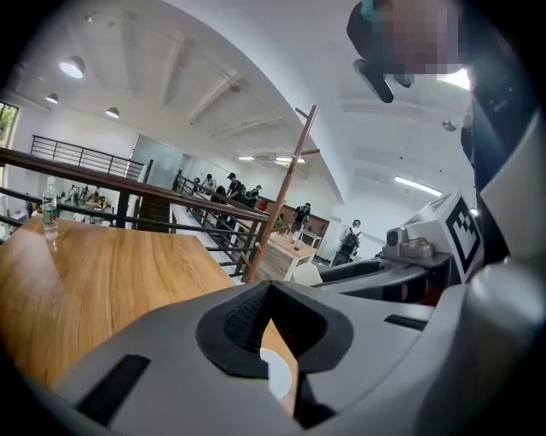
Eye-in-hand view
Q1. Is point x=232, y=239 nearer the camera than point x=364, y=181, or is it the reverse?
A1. That would be point x=232, y=239.

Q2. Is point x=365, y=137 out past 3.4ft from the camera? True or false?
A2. True

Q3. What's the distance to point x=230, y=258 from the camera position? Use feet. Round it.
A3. The depth is 6ft.

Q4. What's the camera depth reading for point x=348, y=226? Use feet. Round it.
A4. Its depth is about 13ft.

